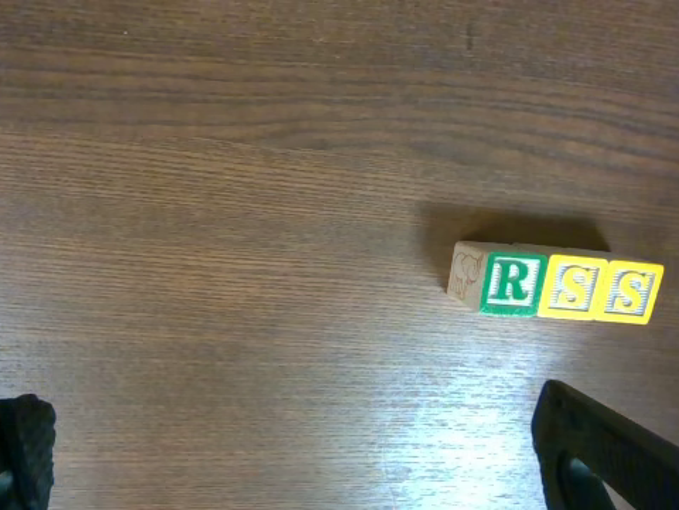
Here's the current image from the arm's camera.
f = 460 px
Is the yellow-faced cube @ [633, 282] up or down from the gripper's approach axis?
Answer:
down
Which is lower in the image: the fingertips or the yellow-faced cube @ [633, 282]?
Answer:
the fingertips
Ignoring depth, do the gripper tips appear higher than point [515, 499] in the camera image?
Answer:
yes
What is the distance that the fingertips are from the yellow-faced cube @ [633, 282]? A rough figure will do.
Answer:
~21 centimeters
